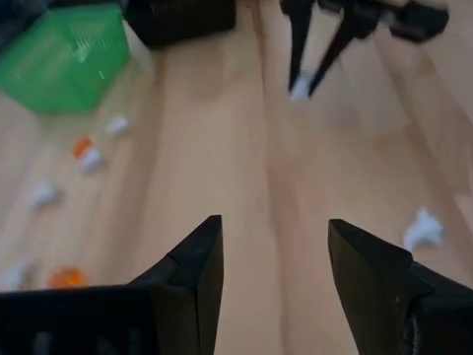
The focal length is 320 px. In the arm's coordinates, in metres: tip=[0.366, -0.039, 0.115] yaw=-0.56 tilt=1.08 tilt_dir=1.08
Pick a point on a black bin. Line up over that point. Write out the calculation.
Black bin: at (167, 21)
Spot straight below the gripper: (308, 338)
Offset right in the picture ~ -0.143 m
Offset up in the picture ~ 0.364 m
Picture right, in the arm's axes = (cos(yaw), sin(yaw)) = (cos(-0.56), sin(-0.56)) = (0.847, -0.531)
Picture up, in the arm's axes = (-sin(yaw), cos(yaw)) = (0.531, 0.847)
Move = offset right * picture right + offset up * picture up = -0.143 * (0.847, -0.531) + 0.364 * (0.531, 0.847) = (0.072, 0.384) m
Goal = tip + move = (0.366, -0.039) + (0.072, 0.384) = (0.438, 0.345) m
Distance to move = sqrt(0.072**2 + 0.384**2) = 0.391 m
Lined up before the move (within 0.02 m)? 0.391 >= 0.02, so no
